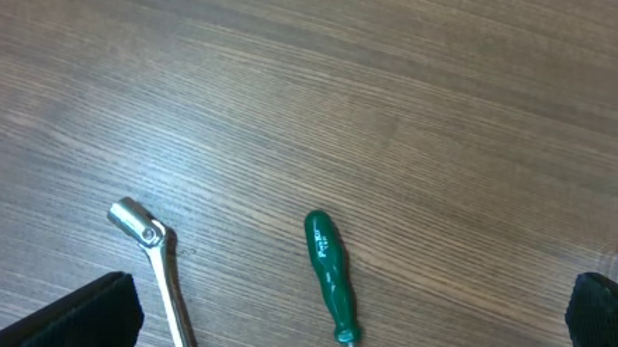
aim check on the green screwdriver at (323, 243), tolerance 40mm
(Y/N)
N.
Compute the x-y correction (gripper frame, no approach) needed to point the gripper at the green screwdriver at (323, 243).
Left: 19mm and down: 96mm.
